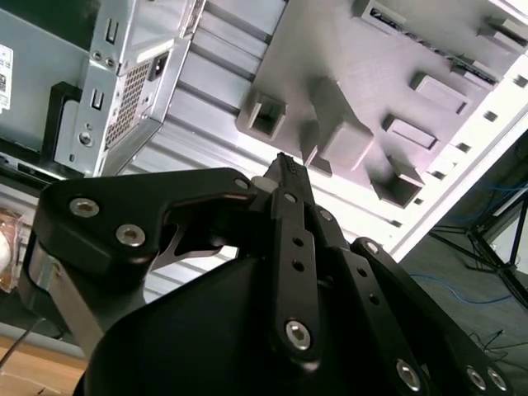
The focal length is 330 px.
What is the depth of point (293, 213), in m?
0.114
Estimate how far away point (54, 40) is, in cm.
17.5
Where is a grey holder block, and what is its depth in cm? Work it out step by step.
Position in the image: (404, 186)
Endpoints: (385, 200), (409, 166)
Apparent span = √((409 - 385)² + (200 - 166)²) = 42 px
Physical span ≈ 4.6 cm
Depth = focal length × physical span / apparent span = 330 × 4.6 / 42 = 36.1 cm
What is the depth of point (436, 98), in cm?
31.8
